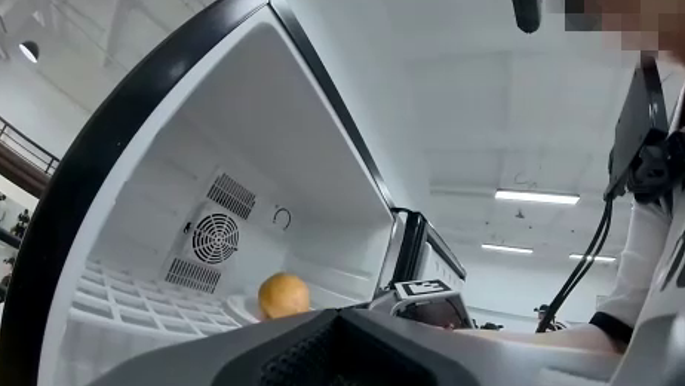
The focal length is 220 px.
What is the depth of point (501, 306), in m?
4.996
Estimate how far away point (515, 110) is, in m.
2.409
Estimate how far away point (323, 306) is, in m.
0.376
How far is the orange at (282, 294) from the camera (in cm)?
33.4
